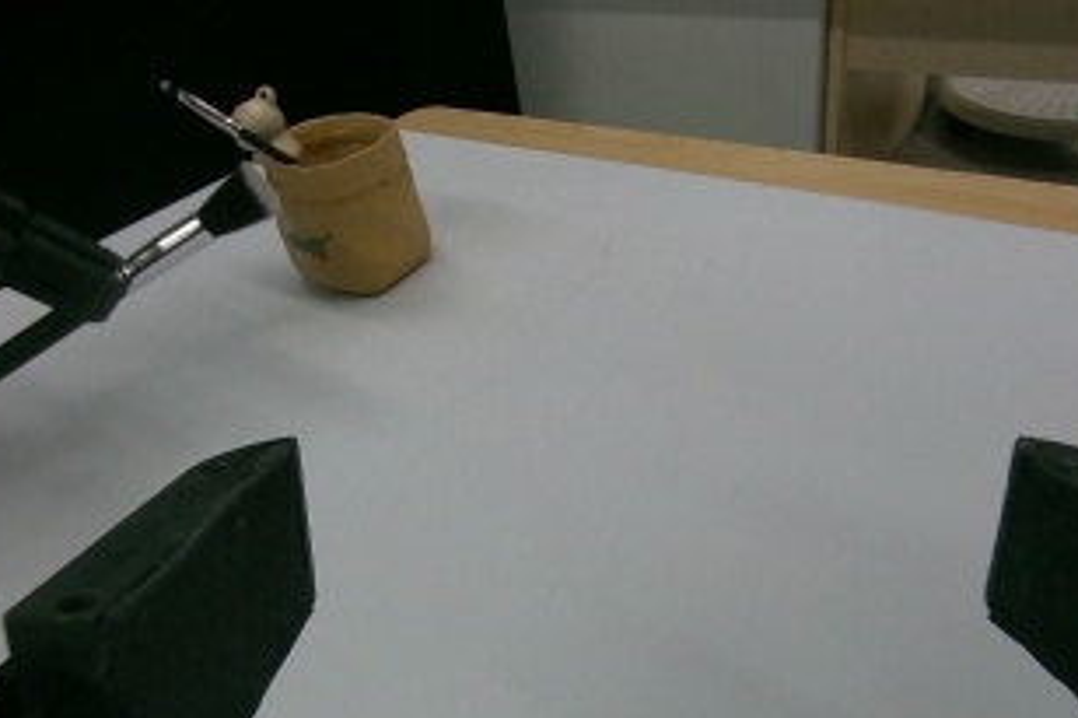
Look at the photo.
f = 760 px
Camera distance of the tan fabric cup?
around 15.5 inches

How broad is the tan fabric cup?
around 3.0 inches

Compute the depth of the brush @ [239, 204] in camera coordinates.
around 12.8 inches

